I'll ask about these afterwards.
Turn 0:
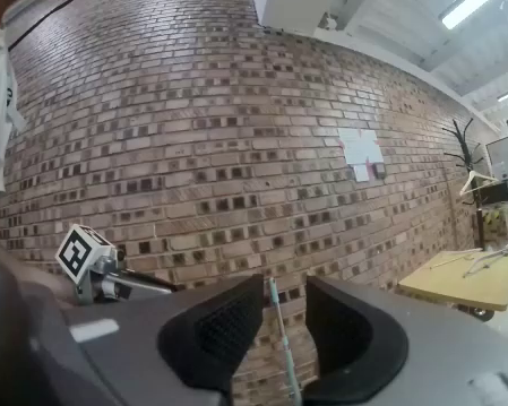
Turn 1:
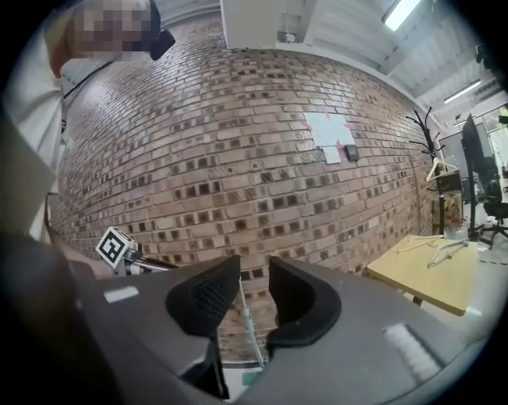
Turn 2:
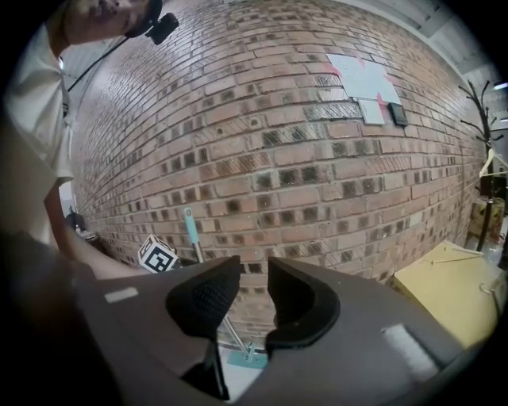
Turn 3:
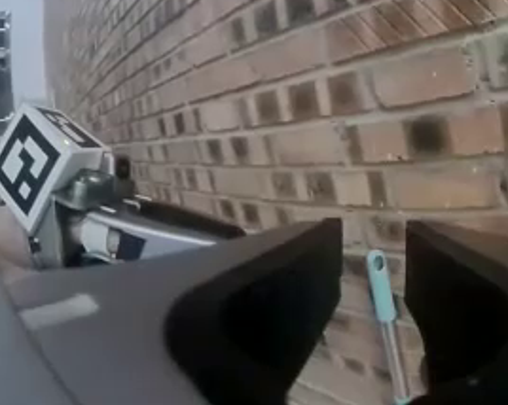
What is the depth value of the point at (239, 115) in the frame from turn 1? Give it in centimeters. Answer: 53.7
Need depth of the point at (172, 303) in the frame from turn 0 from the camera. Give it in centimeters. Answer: 6.9
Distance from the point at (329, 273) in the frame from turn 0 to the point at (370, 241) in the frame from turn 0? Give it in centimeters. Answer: 28.6
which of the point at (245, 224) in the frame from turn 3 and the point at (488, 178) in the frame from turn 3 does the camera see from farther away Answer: point at (245, 224) in the frame from turn 3
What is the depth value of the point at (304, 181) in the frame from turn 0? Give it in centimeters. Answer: 74.0
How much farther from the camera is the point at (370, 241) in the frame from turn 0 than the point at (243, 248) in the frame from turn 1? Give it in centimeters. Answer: 25.0
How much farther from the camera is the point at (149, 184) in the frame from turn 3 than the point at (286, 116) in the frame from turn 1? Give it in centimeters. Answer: 40.9
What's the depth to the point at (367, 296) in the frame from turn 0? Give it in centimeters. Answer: 6.7
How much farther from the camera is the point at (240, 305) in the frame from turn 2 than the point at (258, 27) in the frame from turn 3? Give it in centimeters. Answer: 8.9
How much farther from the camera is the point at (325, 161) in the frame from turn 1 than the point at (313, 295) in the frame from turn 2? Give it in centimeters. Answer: 48.6
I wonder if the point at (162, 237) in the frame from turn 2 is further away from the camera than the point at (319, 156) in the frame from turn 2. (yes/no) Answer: Yes.
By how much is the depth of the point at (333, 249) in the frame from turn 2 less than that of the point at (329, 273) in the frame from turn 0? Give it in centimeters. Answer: 36.1
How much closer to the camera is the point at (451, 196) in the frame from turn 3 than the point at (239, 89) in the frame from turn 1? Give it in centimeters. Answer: 29.4
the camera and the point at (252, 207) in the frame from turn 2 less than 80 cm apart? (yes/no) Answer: Yes.
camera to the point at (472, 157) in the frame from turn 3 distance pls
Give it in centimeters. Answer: 22.0
